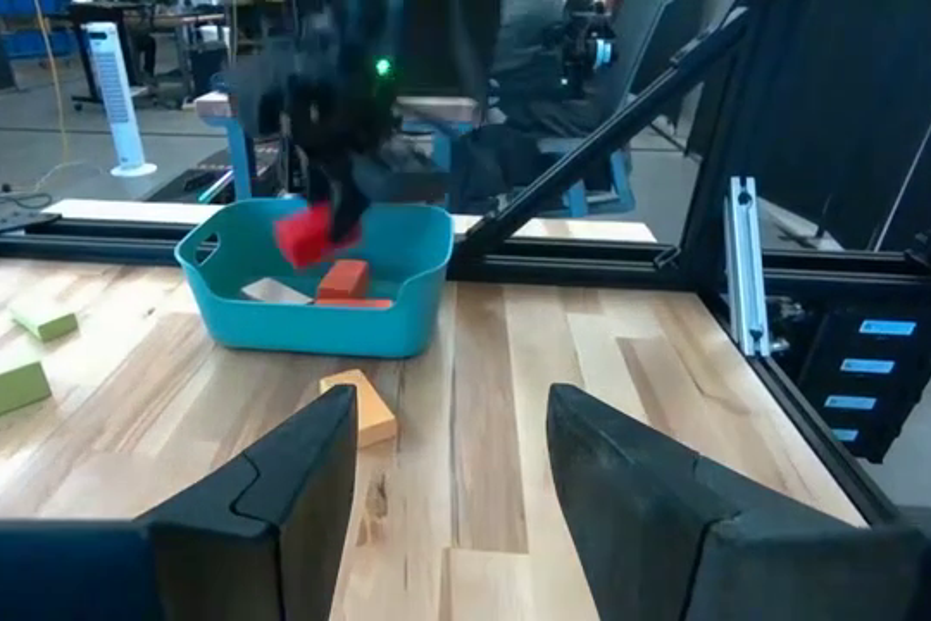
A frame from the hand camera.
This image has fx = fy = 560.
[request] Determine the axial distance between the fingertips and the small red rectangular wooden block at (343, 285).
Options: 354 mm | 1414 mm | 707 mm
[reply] 354 mm
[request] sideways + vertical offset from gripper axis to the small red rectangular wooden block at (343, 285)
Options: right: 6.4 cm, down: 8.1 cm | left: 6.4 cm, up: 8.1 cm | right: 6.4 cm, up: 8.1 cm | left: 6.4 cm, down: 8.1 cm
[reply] left: 6.4 cm, down: 8.1 cm
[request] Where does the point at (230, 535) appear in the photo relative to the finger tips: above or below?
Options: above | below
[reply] below
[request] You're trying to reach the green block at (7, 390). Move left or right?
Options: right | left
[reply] left
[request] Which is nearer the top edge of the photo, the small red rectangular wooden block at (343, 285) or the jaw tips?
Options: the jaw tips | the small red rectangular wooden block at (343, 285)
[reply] the small red rectangular wooden block at (343, 285)
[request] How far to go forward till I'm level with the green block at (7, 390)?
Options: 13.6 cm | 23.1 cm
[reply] 23.1 cm
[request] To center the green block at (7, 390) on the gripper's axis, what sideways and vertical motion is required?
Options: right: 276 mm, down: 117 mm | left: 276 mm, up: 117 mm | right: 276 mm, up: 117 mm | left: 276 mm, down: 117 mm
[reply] left: 276 mm, down: 117 mm
